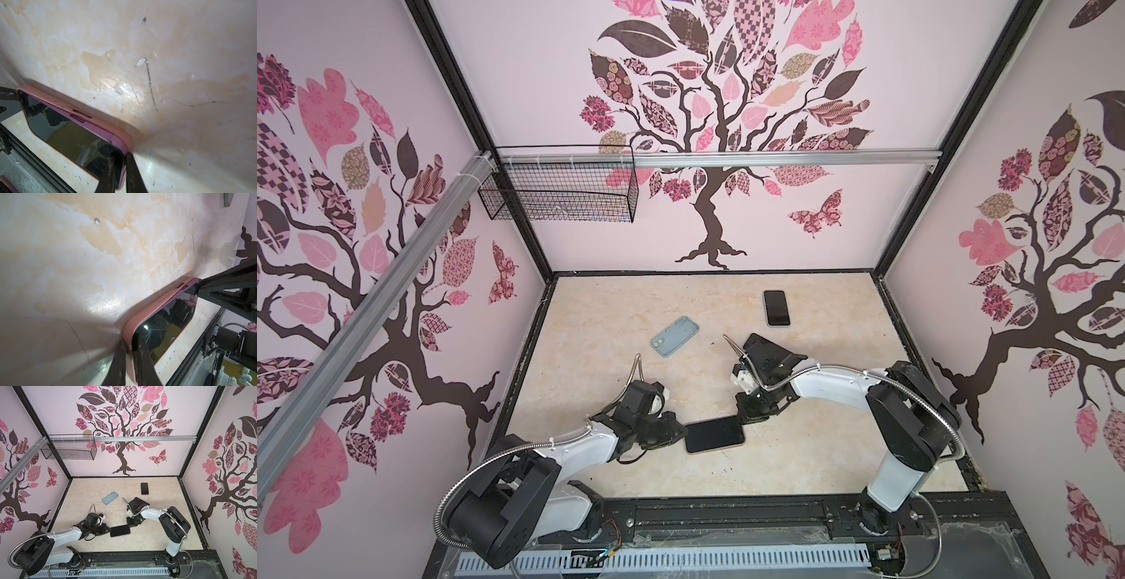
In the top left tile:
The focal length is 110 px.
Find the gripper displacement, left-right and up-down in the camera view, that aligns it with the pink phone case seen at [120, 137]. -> Right 0.1 inches, then up 0.7 inches.
